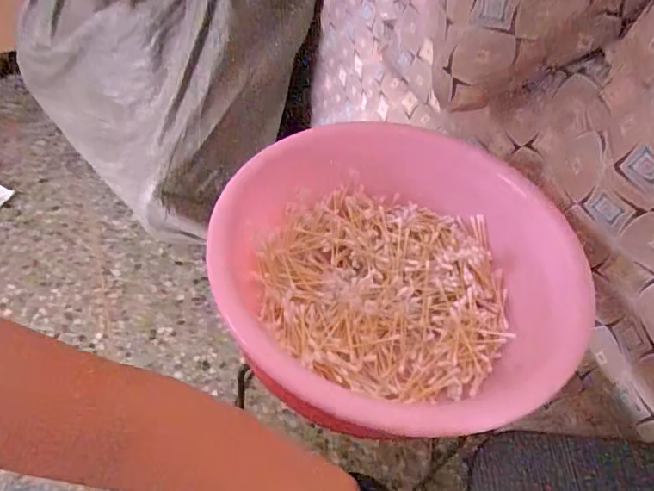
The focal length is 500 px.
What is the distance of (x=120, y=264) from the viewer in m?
1.043

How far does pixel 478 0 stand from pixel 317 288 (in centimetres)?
31.1

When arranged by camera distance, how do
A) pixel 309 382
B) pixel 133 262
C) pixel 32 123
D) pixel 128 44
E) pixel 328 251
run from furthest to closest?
pixel 32 123, pixel 133 262, pixel 128 44, pixel 328 251, pixel 309 382

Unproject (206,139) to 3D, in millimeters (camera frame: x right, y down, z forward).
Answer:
(-230, -202, 947)

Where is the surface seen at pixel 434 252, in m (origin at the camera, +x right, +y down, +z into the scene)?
(0.116, 0.008, 0.537)

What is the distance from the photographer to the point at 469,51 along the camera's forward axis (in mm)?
517

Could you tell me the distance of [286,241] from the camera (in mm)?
535

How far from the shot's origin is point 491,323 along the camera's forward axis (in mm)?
515

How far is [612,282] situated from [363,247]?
25.4cm

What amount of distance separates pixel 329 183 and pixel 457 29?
0.207 metres

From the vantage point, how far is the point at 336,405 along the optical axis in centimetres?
36.1

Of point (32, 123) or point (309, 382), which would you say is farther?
point (32, 123)

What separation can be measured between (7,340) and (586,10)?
0.519 metres

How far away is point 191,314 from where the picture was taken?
997mm

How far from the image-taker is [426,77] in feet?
2.561

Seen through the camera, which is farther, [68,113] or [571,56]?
[68,113]

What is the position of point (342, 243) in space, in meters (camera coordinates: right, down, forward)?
(0.017, -0.002, 0.544)

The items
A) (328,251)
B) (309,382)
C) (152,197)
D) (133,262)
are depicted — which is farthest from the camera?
(133,262)

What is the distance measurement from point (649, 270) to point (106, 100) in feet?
3.092

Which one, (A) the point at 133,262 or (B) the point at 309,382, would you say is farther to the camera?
(A) the point at 133,262

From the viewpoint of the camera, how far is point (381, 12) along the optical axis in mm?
875

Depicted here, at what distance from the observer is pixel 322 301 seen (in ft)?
1.648

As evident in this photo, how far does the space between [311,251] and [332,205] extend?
0.059 meters
